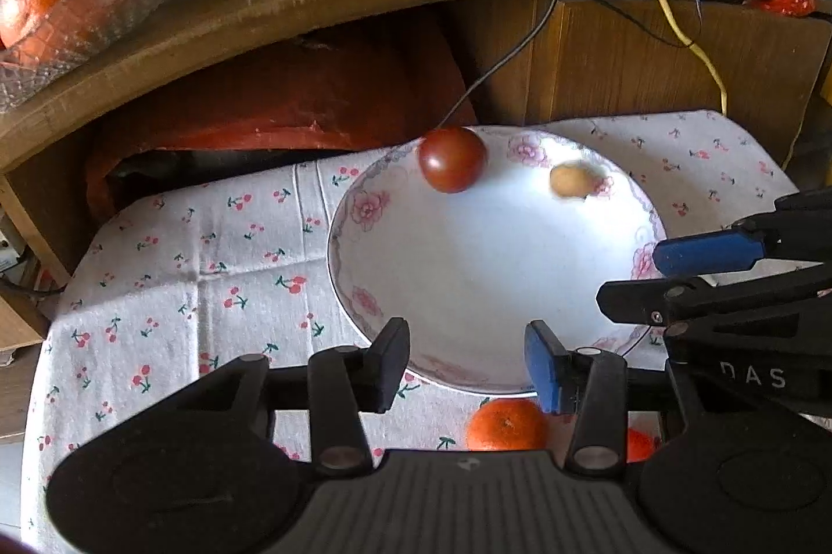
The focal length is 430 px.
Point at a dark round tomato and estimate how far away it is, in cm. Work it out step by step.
Location: (453, 154)
Endpoints: (418, 160), (486, 160)
Apparent span = 486 - 418 = 68 px
Actual span ≈ 4.1 cm
Depth = focal length · actual span / apparent span = 430 · 4.1 / 68 = 25.9 cm
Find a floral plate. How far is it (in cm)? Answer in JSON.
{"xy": [495, 256], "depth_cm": 24.5}
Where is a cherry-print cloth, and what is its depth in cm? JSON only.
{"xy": [198, 277], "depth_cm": 23.0}
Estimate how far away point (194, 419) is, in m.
0.061
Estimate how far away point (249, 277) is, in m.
0.232
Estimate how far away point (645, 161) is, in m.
0.305
